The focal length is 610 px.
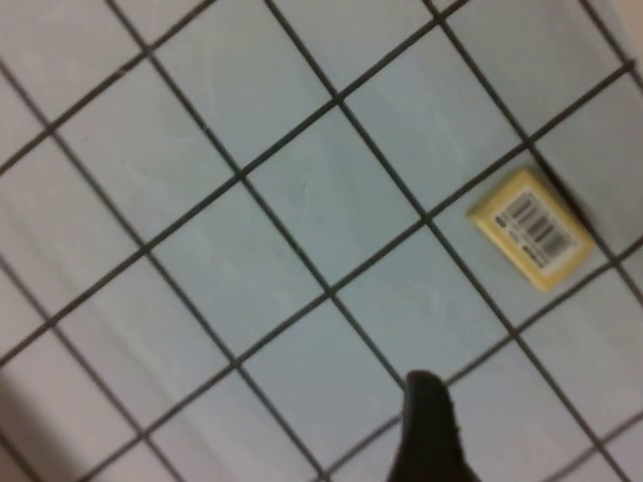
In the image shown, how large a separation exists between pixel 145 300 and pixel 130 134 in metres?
0.061

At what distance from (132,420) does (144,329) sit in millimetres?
34

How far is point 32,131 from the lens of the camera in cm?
22.5

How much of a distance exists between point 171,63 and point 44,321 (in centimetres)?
10.6

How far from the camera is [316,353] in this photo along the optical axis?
8.68 inches

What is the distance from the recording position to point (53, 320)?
227 millimetres

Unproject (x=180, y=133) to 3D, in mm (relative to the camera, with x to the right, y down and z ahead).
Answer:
(-52, -45, 227)

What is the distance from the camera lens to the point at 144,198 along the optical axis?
23.1cm

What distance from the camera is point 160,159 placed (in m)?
0.225

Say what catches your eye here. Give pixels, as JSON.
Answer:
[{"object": "eraser", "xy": [531, 229]}]

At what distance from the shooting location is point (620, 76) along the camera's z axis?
213 millimetres

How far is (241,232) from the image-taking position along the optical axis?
22.0cm

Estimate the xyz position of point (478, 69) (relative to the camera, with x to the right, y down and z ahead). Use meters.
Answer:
(0.056, -0.065, 0.216)

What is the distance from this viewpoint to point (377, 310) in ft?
0.722

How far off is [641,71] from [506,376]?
0.116 meters
